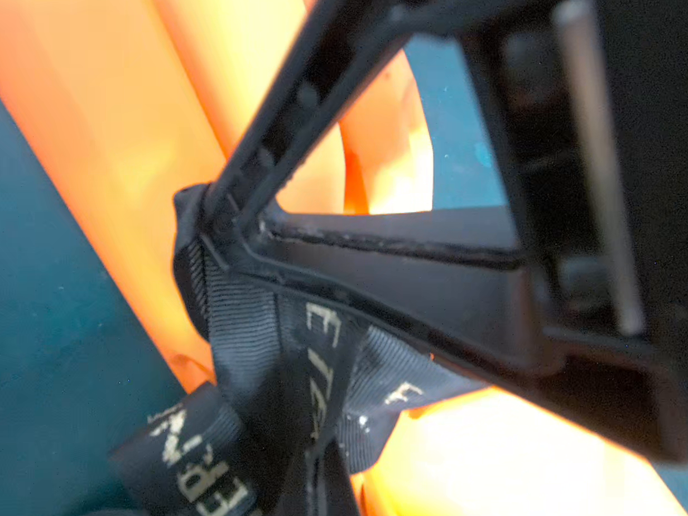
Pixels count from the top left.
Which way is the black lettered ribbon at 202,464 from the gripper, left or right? Left
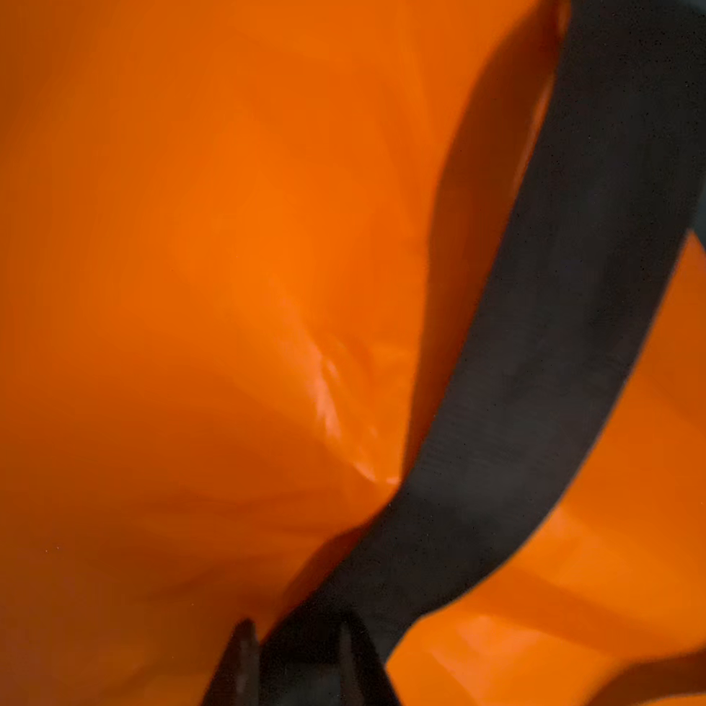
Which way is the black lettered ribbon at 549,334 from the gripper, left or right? Right
